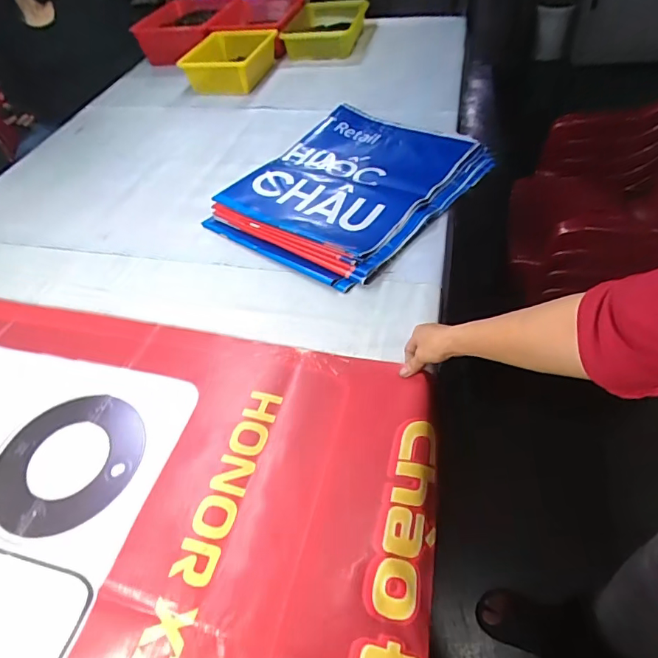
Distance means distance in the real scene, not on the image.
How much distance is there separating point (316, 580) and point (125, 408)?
1.224 feet

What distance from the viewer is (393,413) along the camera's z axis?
0.663 meters

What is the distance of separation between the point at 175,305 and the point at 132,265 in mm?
167

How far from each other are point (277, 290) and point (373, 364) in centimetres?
26.2

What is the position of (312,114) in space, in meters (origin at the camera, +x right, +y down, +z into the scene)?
(-0.051, -0.661, 1.451)

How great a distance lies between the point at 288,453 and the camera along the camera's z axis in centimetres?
61.8

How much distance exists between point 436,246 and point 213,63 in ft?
3.551

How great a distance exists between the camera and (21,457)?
656 millimetres

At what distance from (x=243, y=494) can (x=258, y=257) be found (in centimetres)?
51.0

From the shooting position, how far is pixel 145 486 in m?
0.602

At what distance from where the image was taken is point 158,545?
55.1 centimetres

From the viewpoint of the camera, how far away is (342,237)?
92.2 cm

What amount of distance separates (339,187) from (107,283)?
1.752 feet

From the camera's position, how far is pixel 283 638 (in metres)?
0.479

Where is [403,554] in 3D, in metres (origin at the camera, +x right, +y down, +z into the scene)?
(0.086, 0.258, 0.537)

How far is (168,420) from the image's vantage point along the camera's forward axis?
66.2 cm

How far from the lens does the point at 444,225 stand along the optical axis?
0.975m

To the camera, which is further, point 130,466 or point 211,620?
point 130,466

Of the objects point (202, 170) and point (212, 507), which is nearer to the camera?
point (212, 507)

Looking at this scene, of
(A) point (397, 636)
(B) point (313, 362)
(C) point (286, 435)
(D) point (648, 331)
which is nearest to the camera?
(D) point (648, 331)

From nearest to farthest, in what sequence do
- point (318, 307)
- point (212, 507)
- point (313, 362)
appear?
point (212, 507), point (313, 362), point (318, 307)

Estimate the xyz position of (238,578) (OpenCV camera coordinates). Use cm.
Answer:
(-9.9, 27.3, 51.4)
